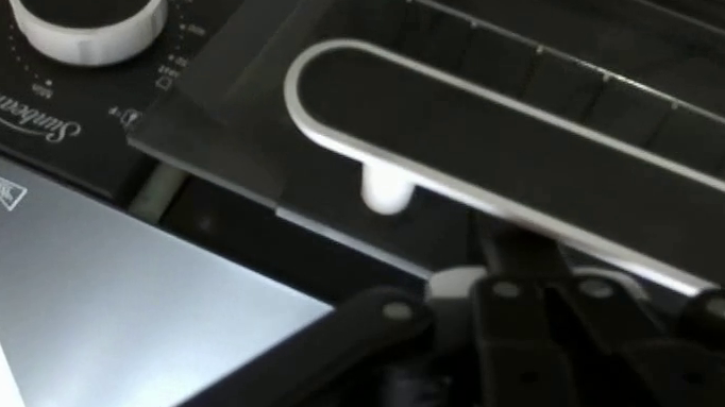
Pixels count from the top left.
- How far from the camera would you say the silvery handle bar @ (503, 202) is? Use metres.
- roughly 0.153 m
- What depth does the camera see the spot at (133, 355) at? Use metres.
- roughly 0.280 m
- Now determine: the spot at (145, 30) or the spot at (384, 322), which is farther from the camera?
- the spot at (145, 30)
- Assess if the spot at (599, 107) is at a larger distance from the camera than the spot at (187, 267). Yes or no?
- yes
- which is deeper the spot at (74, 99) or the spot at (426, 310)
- the spot at (74, 99)
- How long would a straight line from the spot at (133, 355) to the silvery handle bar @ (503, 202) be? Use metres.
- roughly 0.175 m
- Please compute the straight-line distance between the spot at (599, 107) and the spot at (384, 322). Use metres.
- roughly 0.161 m
